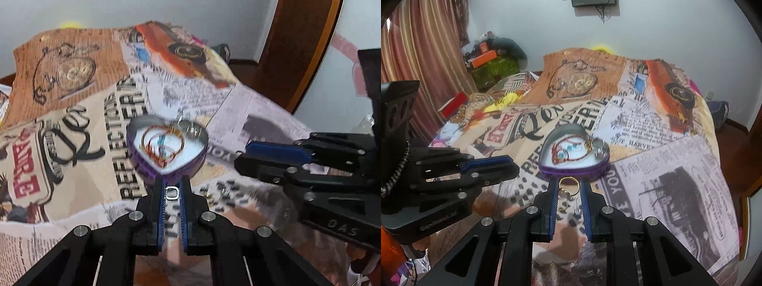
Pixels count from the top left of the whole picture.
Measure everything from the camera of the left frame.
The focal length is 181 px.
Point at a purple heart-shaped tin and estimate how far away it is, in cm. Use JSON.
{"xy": [143, 165], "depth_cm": 18.4}
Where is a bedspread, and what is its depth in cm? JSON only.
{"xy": [79, 187], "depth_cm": 17.7}
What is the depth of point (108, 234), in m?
0.064
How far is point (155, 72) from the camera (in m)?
0.448
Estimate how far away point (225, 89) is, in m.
0.363
